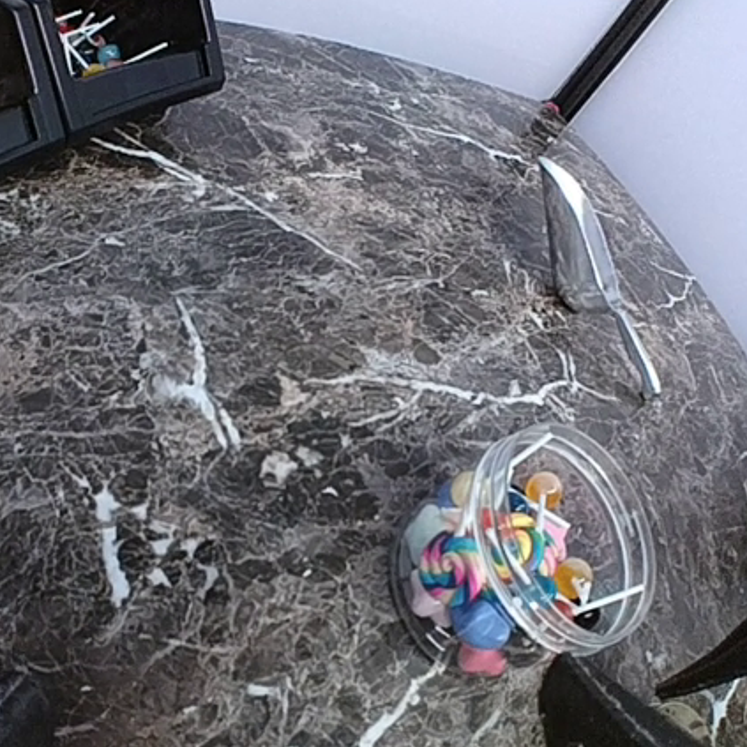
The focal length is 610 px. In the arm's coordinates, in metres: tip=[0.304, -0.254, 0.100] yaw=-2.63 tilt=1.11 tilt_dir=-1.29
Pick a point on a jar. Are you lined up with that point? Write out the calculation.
Jar: pixel (521, 567)
Going straight down, the gripper lands at: (174, 735)
Error right in the picture: about 0.099 m
Error up in the picture: about 0.050 m
Picture right, in the arm's axes = (cos(yaw), sin(yaw)) = (cos(-2.63), sin(-2.63)) = (-0.872, -0.490)
Picture up, in the arm's axes = (-sin(yaw), cos(yaw)) = (0.490, -0.872)
Move = error right * picture right + error up * picture up = 0.099 * (-0.872, -0.490) + 0.050 * (0.490, -0.872) = (-0.062, -0.092) m
Goal = tip + move = (0.304, -0.254) + (-0.062, -0.092) = (0.242, -0.346) m
Length of the move = sqrt((-0.062)^2 + (-0.092)^2) = 0.111 m
Lined up (within 0.02 m)? 0.111 >= 0.02, so no
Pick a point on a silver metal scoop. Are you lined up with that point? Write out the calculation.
Silver metal scoop: pixel (580, 255)
Going straight down, the gripper lands at: (174, 735)
Error right in the picture: about 0.221 m
Error up in the picture: about 0.266 m
Picture right, in the arm's axes = (cos(yaw), sin(yaw)) = (cos(-2.63), sin(-2.63)) = (-0.872, -0.490)
Picture up, in the arm's axes = (-sin(yaw), cos(yaw)) = (0.490, -0.872)
Move = error right * picture right + error up * picture up = 0.221 * (-0.872, -0.490) + 0.266 * (0.490, -0.872) = (-0.062, -0.340) m
Goal = tip + move = (0.304, -0.254) + (-0.062, -0.340) = (0.242, -0.594) m
Length of the move = sqrt((-0.062)^2 + (-0.340)^2) = 0.346 m
Lined up (within 0.02 m)? 0.346 >= 0.02, so no
